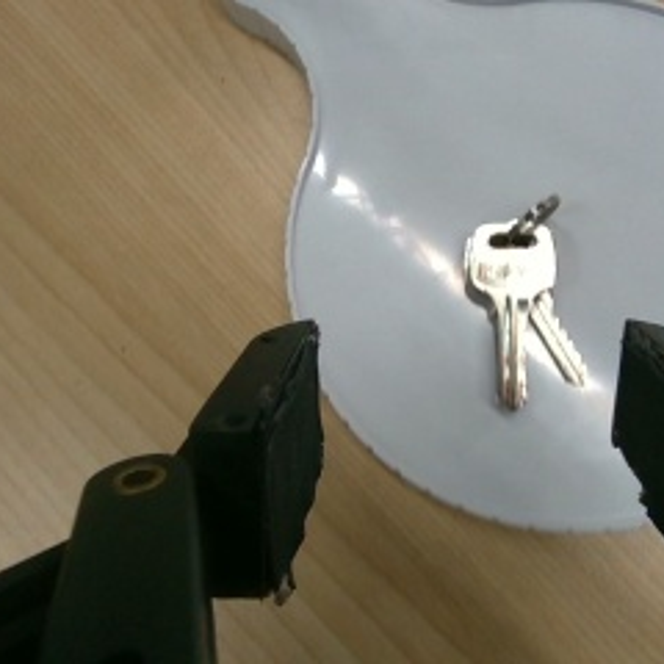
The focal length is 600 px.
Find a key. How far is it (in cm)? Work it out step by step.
Location: (510, 266)
Endpoints: (510, 222), (510, 408)
Span in pixels = 408 - 222 = 186 px
Real span ≈ 5.6 cm
Depth = focal length · real span / span in pixels = 600 · 5.6 / 186 = 18.1 cm
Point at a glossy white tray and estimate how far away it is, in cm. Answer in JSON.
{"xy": [496, 103], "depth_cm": 19.6}
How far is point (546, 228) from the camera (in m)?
0.183
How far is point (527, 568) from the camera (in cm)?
17.4
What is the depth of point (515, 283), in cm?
17.9
